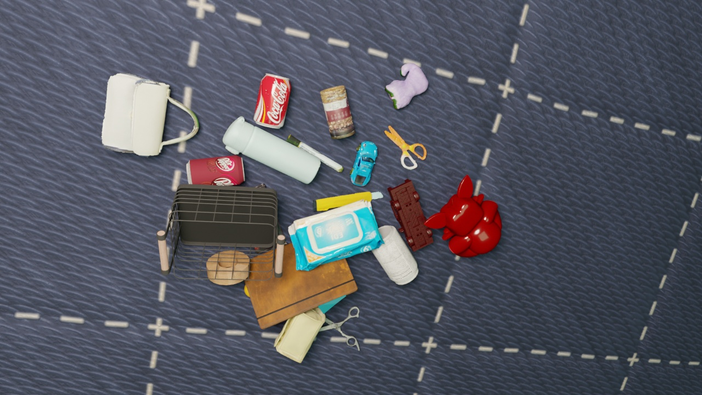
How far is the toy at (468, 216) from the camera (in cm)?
122.2
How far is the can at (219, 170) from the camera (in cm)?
106.6
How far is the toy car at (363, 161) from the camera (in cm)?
116.1
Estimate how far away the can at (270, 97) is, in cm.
105.4
